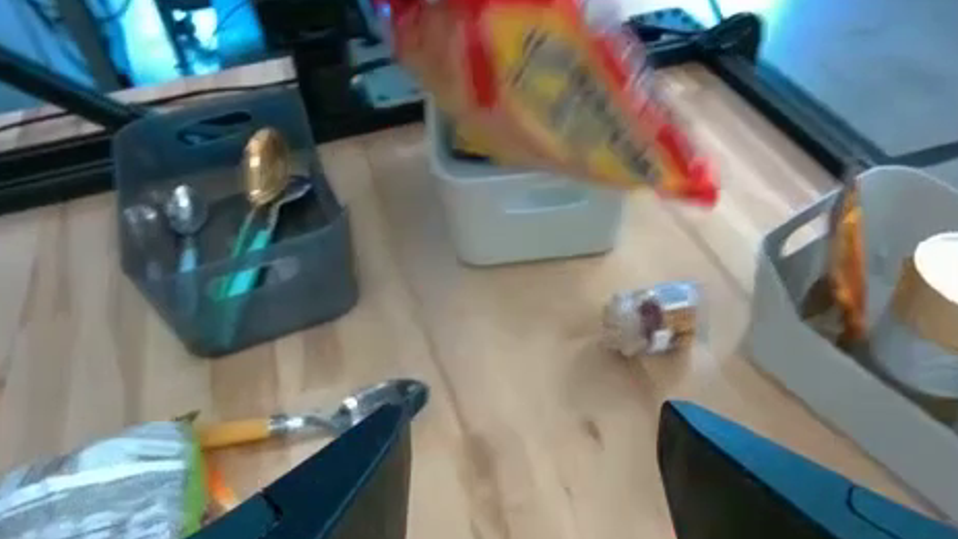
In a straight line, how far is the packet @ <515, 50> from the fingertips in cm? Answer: 18.9 centimetres away.
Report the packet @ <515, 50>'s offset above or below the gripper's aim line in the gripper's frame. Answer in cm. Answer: You'd move 6.4 centimetres up.
